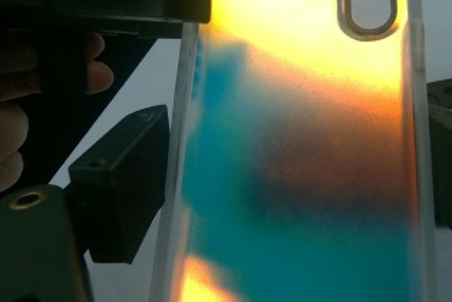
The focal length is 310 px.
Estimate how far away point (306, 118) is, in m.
0.081
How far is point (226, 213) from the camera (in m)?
0.078
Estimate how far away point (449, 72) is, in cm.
18.1
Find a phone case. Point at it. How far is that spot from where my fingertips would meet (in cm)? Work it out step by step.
Where the fingertips would meet: pixel (291, 147), depth ≈ 11.2 cm
Phone case: pixel (297, 217), depth ≈ 7.5 cm
Ahead = object depth − fingertip depth = 7.5 − 11.2 = -3.7 cm
Right of the fingertips ≈ -0.1 cm
Down from the fingertips ≈ 1.5 cm
Total distance = √(ahead² + right² + down²) = √((-3.7)² + (-0.1)² + 1.5²) = 4.0 cm
